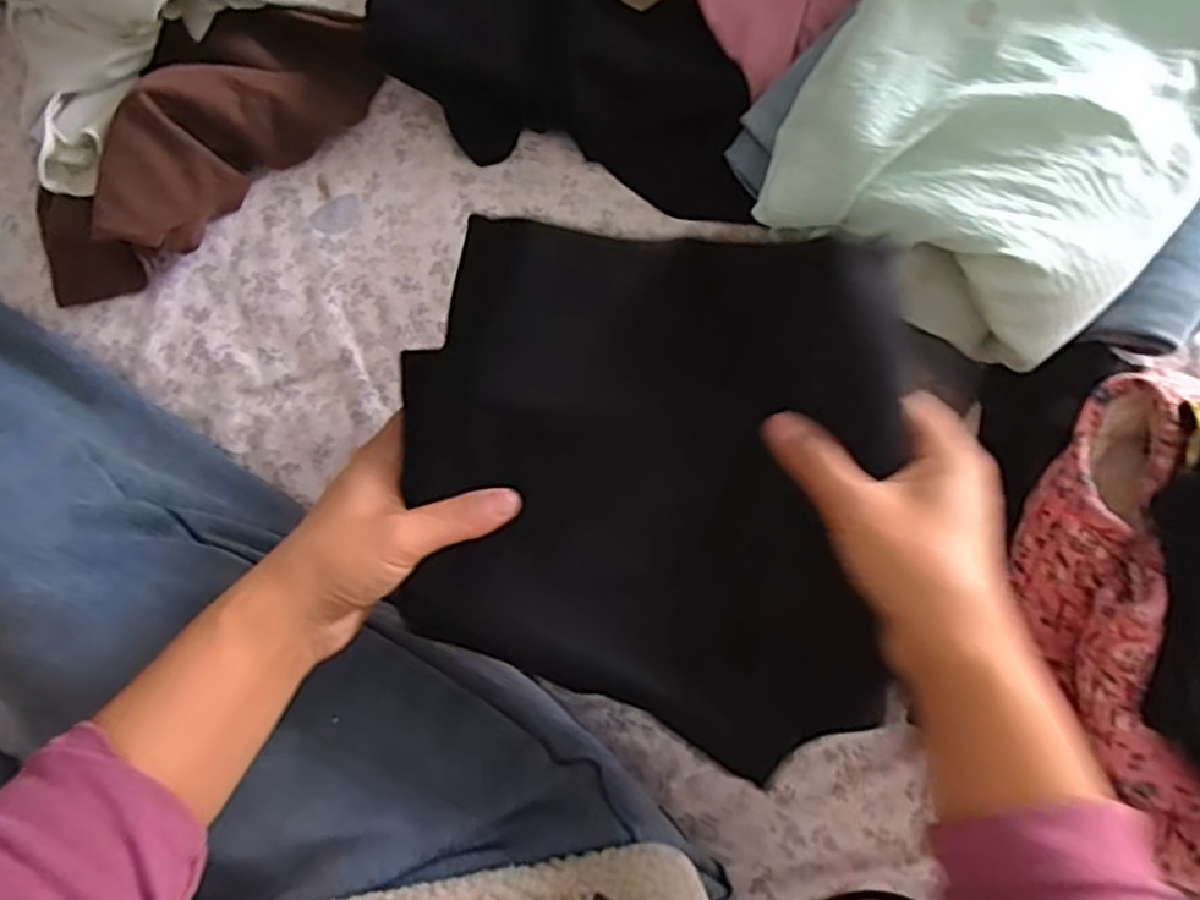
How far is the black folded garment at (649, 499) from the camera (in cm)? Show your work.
Edge pixels: (754, 242), (757, 787)
Actual span ≈ 24.3 cm
Apparent span = √((757 − 754)² + (787 − 242)²) = 545 px
Focal length ≈ 810 px
Distance = focal length × actual span / apparent span = 810 × 24.3 / 545 = 36.1 cm
